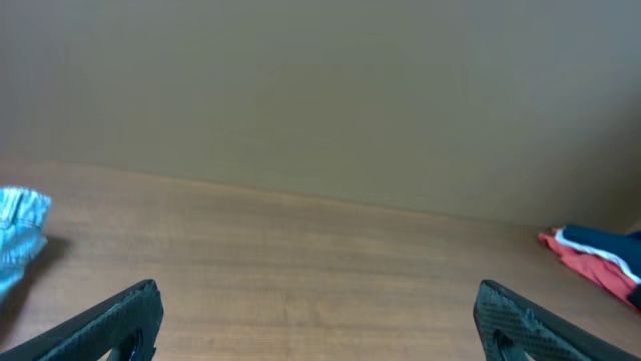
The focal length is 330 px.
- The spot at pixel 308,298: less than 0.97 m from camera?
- Yep.
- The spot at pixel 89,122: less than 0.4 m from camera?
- Nope.
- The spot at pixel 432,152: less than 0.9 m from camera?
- Yep.
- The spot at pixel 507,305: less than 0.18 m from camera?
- Yep.
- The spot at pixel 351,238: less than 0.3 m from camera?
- Nope.
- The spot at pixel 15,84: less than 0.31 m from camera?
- Nope.
